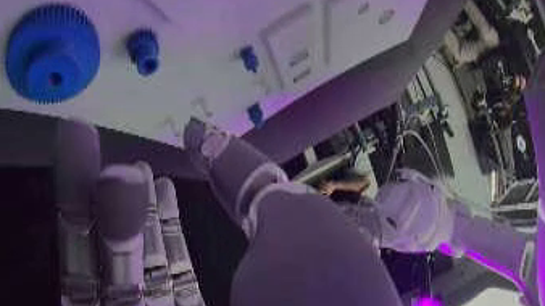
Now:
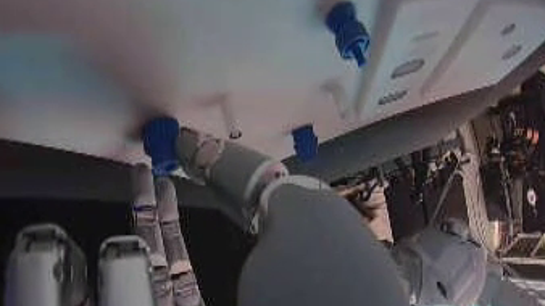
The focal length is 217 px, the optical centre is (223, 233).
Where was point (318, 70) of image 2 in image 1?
[245, 75]
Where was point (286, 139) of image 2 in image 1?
[244, 116]
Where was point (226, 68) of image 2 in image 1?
[199, 87]
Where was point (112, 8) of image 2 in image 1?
[155, 75]
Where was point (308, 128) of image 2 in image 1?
[257, 105]
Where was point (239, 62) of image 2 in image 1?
[204, 83]
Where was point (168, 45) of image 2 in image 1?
[175, 83]
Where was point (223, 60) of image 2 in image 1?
[197, 84]
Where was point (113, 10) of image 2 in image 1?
[156, 75]
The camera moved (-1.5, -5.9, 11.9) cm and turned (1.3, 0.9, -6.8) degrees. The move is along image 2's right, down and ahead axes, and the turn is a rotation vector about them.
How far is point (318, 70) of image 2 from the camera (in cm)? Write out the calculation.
Same point in image 1: (245, 75)
Lens distortion: too large to triangulate
Depth ≈ 10.0 cm
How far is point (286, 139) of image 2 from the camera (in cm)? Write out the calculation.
Same point in image 1: (244, 116)
Lens distortion: too large to triangulate
Depth ≈ 18.6 cm
